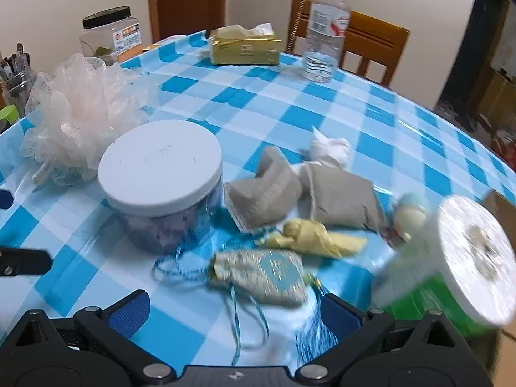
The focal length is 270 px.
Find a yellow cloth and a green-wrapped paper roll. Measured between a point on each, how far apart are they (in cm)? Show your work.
Yellow cloth: pixel (317, 238), depth ≈ 19.9 cm
Green-wrapped paper roll: pixel (460, 259), depth ≈ 11.3 cm
Gap across the image ≈ 6.9 cm
Depth gap = 19.9 - 11.3 = 8.6 cm
Distance = sqrt(gap across the image^2 + depth gap^2) = sqrt(6.9^2 + 8.6^2) = 11.0 cm
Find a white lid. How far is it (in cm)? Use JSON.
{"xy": [159, 173], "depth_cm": 17.4}
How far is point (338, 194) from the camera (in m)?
0.232
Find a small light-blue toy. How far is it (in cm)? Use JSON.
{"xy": [410, 210], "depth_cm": 20.9}
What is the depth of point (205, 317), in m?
0.189
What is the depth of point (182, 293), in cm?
19.8
